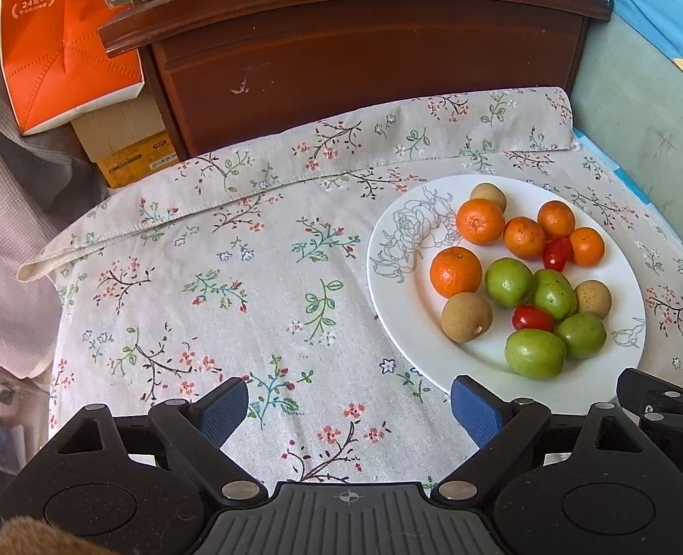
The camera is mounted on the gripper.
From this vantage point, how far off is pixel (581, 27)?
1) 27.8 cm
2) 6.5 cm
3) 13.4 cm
1
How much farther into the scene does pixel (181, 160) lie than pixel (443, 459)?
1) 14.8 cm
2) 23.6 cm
1
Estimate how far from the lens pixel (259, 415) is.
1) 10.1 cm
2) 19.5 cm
2
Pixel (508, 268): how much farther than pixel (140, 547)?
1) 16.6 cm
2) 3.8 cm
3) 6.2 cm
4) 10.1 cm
1
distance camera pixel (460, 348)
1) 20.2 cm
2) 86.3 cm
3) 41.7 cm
1
